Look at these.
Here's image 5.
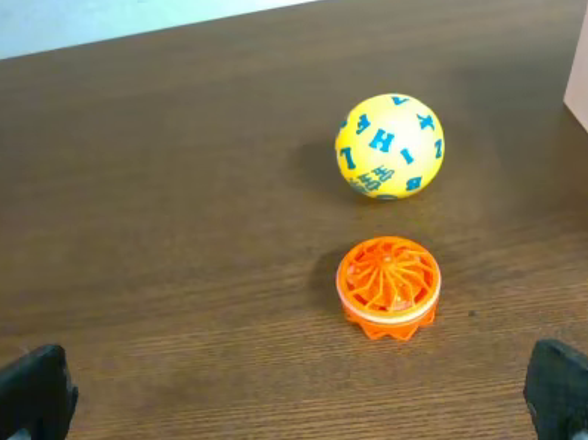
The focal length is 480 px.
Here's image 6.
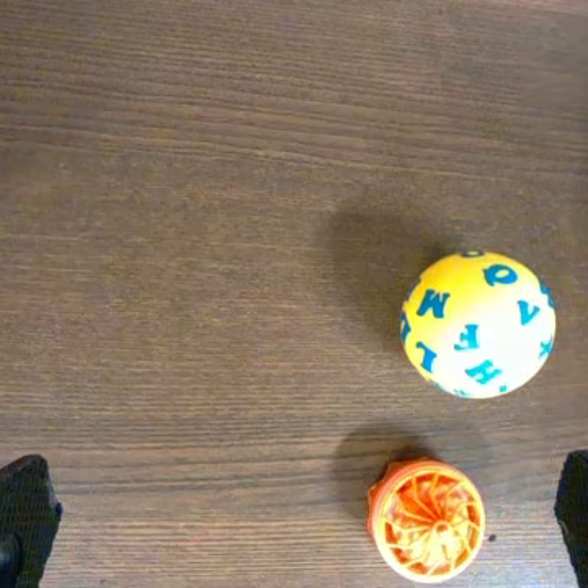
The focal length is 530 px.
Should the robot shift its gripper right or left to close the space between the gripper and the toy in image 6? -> Right.
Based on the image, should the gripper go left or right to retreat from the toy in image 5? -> Left.
